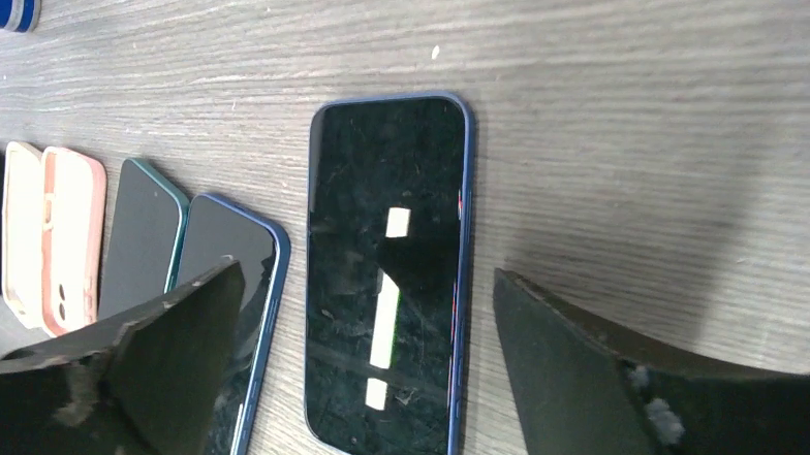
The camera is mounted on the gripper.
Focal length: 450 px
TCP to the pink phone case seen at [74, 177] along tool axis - 15.1 centimeters
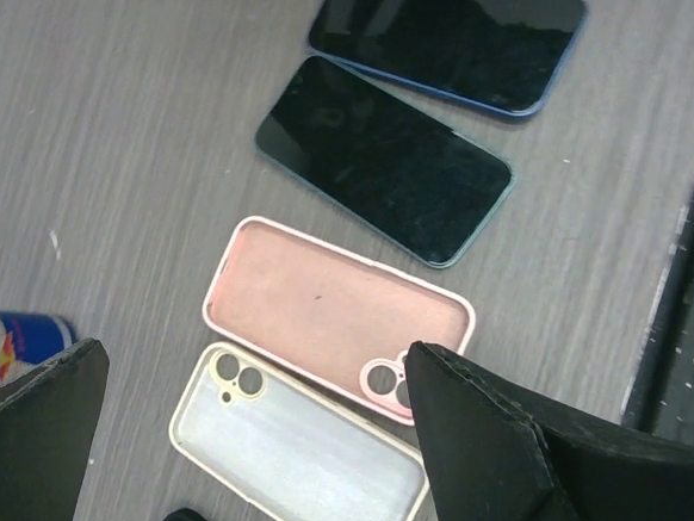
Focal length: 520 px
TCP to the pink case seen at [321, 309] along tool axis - 10.5 centimeters
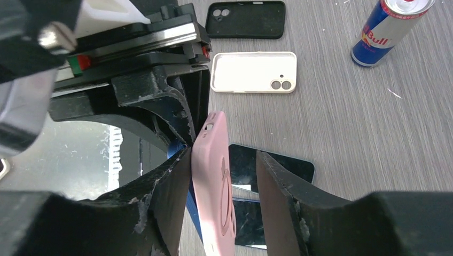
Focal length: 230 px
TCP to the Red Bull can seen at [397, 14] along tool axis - 18.5 centimeters
